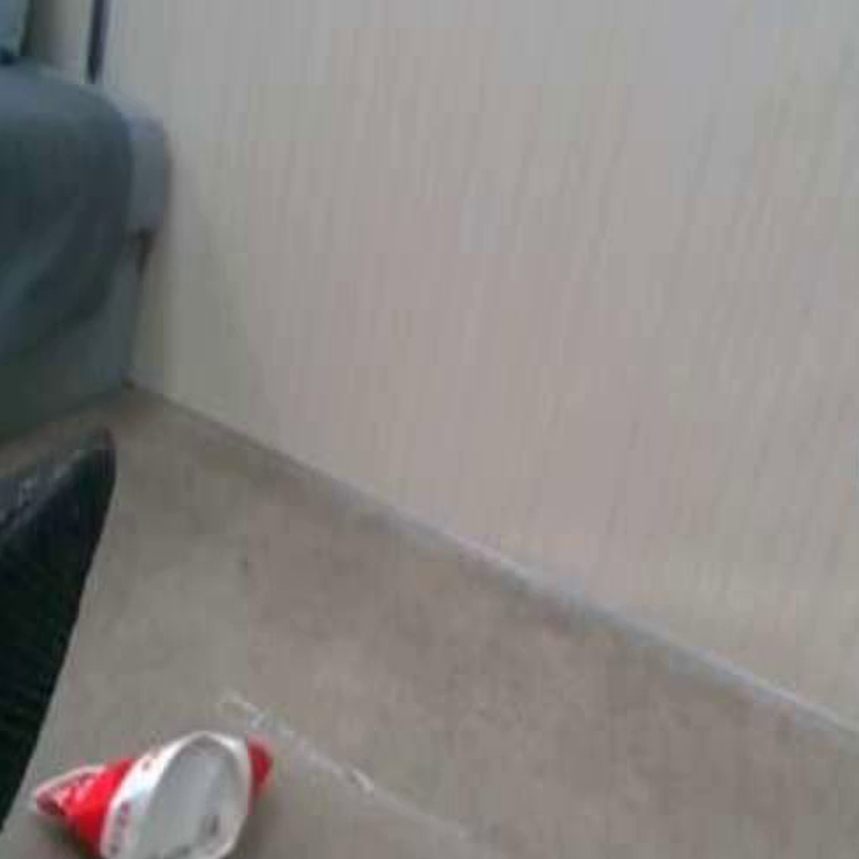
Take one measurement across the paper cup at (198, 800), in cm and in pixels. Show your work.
True size ~ 13.4 cm
Endpoints: (73, 839), (269, 778)
Size in pixels = sqrt((269 - 73)**2 + (839 - 778)**2) = 205 px
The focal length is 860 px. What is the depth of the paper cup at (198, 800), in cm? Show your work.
Depth = focal length * true size / size in pixels = 860 * 13.4 / 205 = 56.2 cm
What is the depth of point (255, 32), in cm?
105.8
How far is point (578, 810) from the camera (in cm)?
74.6
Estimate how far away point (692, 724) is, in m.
0.911
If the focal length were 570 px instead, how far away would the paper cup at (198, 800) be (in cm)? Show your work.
Depth = focal length * true size / size in pixels = 570 * 13.4 / 205 = 37.3 cm
